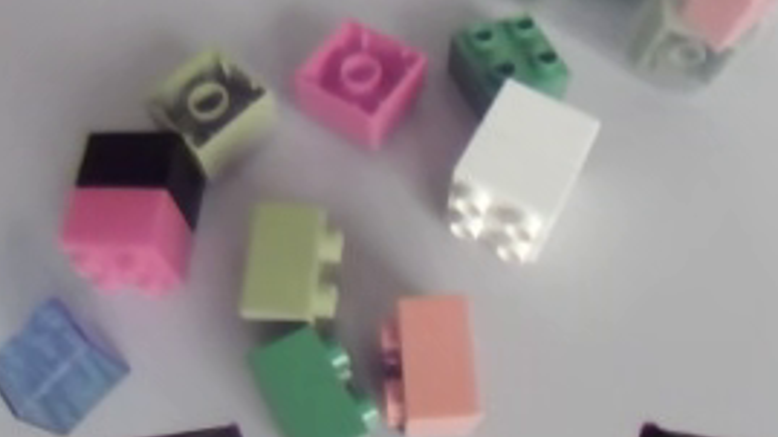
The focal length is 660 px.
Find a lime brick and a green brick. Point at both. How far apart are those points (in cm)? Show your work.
Lime brick: at (296, 259), depth ≈ 16.8 cm
Green brick: at (308, 392), depth ≈ 15.6 cm
Gap across the image ≈ 3.3 cm
Depth gap = 16.8 - 15.6 = 1.2 cm
Total distance = sqrt(gap across the image^2 + depth gap^2) = sqrt(3.3^2 + 1.2^2) = 3.5 cm
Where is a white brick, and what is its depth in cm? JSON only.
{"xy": [522, 163], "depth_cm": 18.5}
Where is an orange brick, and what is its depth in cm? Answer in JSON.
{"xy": [435, 366], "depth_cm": 16.1}
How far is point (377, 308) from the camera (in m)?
0.20
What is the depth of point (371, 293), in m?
0.20
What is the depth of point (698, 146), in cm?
23.1
